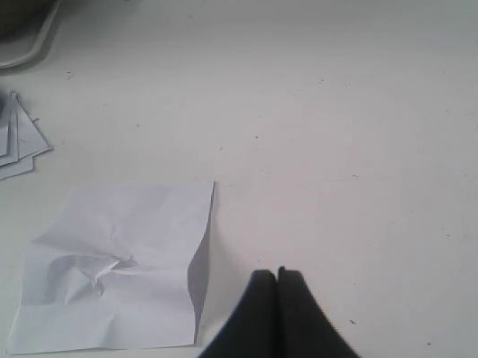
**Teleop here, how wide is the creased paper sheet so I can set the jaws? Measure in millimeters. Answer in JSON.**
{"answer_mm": 107}

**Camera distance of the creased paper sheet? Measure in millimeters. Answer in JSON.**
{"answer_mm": 268}

